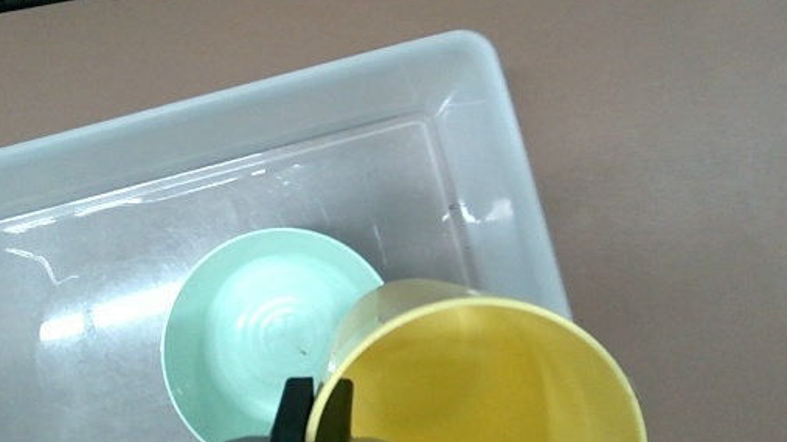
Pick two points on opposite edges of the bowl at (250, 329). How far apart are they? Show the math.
Actual size ≈ 11.6 cm
Edges: (186, 424), (317, 232)
Apparent size = √((317 − 186)² + (424 − 232)²) = 232 px
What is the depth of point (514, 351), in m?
0.193
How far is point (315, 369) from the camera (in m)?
0.342
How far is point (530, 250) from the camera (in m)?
0.263
